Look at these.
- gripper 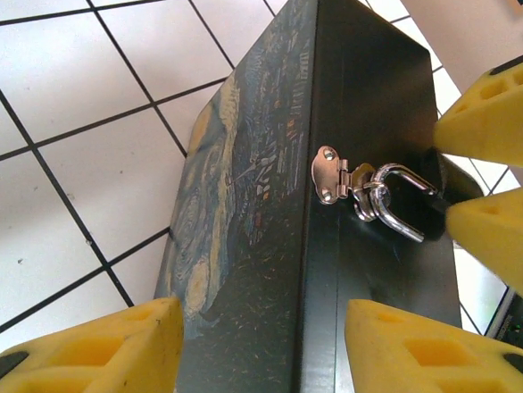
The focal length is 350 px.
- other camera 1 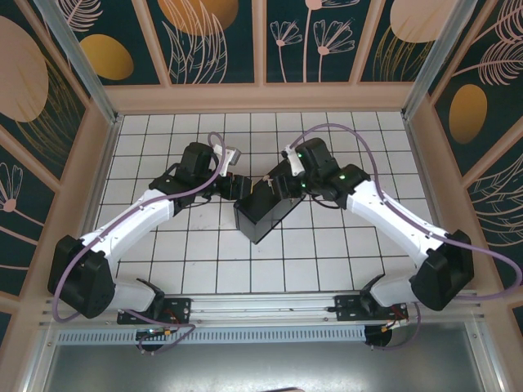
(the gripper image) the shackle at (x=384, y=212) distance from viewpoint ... 0.128 meters
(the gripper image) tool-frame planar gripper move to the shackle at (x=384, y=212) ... right by 0.044 meters, up by 0.007 meters
